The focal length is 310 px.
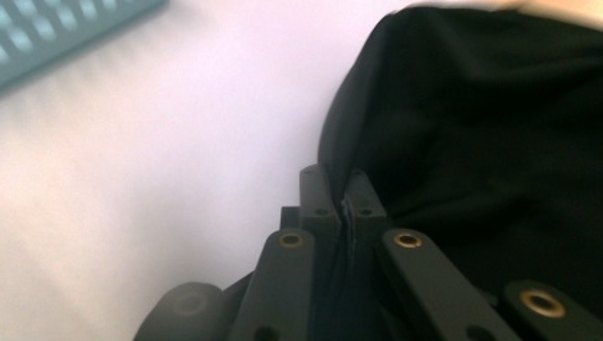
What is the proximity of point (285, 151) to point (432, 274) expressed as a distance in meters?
0.109

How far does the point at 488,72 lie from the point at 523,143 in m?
0.041

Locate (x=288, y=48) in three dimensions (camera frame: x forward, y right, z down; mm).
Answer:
(207, -9, -81)

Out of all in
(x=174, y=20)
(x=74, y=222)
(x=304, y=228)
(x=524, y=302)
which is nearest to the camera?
(x=524, y=302)

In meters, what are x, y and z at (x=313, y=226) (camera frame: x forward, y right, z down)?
(0.080, 0.003, 0.014)

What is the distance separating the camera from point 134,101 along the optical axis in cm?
19.1

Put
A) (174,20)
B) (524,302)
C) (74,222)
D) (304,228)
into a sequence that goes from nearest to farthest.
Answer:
(524,302), (304,228), (74,222), (174,20)

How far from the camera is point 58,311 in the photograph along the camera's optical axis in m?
0.126

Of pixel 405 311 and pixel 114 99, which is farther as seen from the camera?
pixel 114 99

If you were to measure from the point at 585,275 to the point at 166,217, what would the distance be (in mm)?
158

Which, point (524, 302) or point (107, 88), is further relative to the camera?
point (107, 88)

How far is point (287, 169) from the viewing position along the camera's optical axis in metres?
0.155

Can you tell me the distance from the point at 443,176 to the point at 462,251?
0.038 meters

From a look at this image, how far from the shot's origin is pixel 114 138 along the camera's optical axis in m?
0.175

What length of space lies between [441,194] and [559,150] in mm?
65

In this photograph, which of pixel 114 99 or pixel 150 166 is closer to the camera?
pixel 150 166

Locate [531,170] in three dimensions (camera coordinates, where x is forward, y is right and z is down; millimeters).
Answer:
(136, 101, 0)

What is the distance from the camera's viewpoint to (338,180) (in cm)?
11.0

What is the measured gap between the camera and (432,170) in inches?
5.67

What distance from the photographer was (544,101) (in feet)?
0.525

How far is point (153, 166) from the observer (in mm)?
163

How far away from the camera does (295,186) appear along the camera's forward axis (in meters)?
0.149

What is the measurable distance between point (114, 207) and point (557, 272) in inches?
7.08
